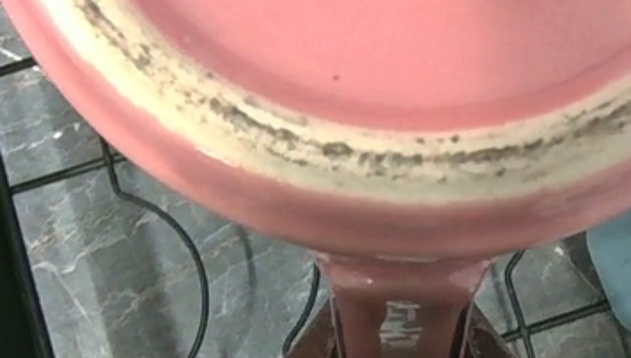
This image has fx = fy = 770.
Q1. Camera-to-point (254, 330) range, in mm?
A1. About 255 mm

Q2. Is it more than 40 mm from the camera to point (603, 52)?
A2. Yes

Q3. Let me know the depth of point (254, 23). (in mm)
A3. About 67 mm

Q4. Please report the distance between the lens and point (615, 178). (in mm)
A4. About 64 mm

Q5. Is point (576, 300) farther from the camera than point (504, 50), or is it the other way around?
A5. Point (576, 300)

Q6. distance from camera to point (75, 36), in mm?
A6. About 67 mm

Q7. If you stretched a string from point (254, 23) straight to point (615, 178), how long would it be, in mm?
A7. About 34 mm

